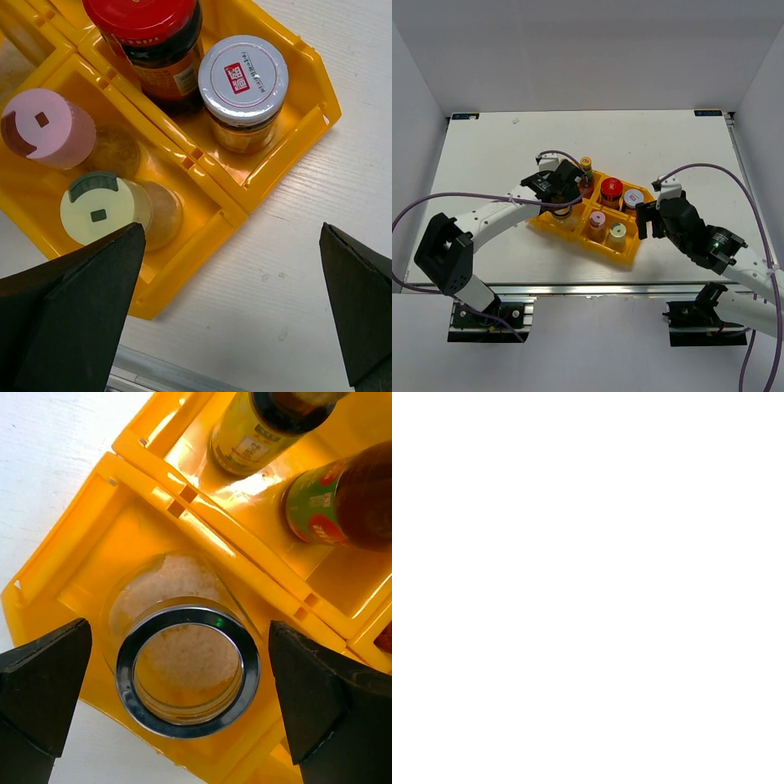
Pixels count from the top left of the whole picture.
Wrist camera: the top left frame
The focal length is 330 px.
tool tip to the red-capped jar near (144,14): 5.2 inches
